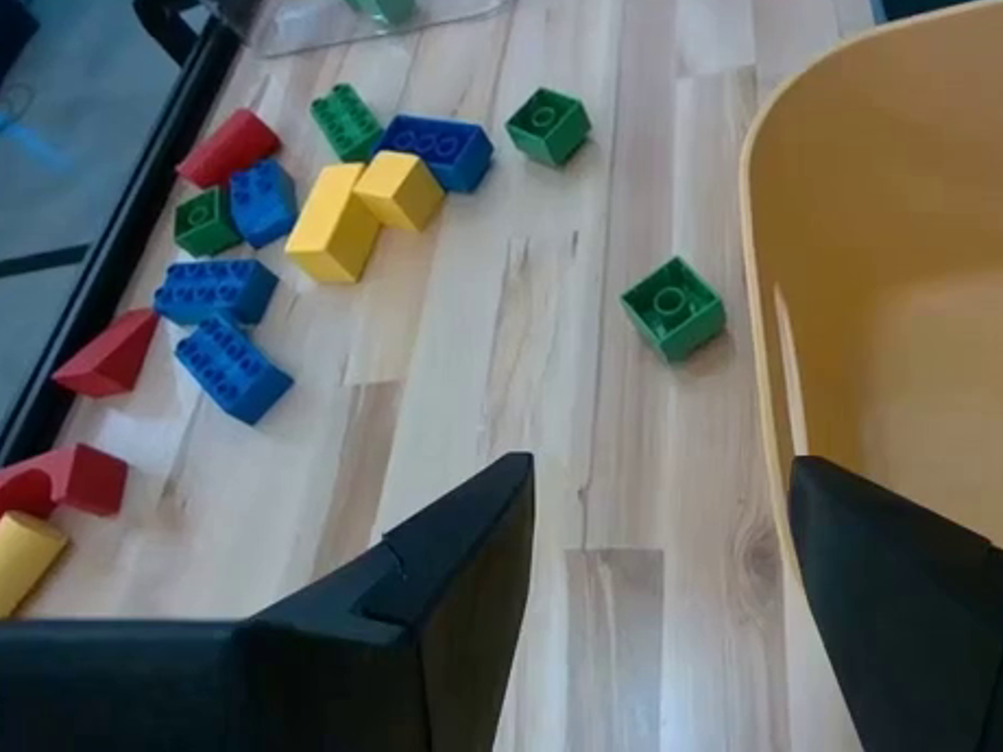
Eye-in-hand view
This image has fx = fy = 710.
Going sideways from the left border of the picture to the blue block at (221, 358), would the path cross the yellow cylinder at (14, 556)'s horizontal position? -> yes
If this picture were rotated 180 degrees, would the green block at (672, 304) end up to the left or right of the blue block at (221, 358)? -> left
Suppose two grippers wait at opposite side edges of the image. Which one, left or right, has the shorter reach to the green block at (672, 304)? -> right
